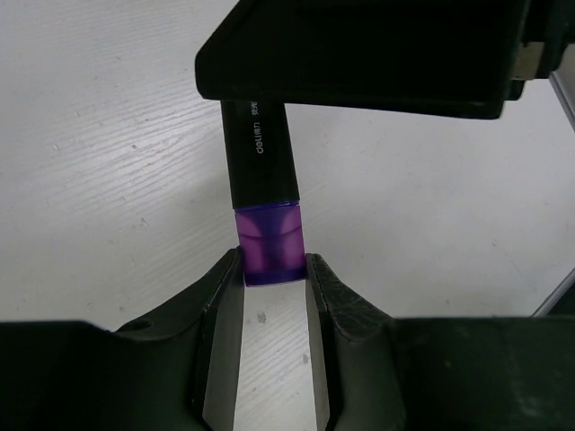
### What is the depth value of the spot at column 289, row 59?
About 9.5 cm

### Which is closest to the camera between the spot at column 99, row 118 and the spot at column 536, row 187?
The spot at column 99, row 118

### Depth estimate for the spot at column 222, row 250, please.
About 24.9 cm

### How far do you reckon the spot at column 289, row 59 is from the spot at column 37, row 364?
About 8.8 cm

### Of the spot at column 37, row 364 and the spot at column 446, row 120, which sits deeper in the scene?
The spot at column 446, row 120

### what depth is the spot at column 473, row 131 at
About 37.3 cm

